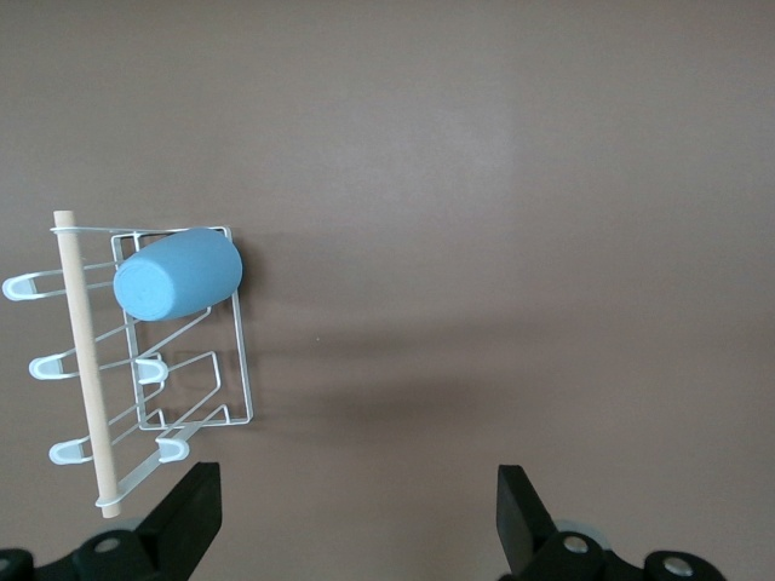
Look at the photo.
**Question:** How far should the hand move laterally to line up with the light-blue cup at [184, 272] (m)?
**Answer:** Left: 0.165m.

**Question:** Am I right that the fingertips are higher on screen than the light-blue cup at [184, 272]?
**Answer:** No.

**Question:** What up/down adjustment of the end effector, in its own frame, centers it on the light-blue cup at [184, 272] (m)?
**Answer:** Up: 0.061m.

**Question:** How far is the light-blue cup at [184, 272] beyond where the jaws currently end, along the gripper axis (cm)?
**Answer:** About 23.8cm.

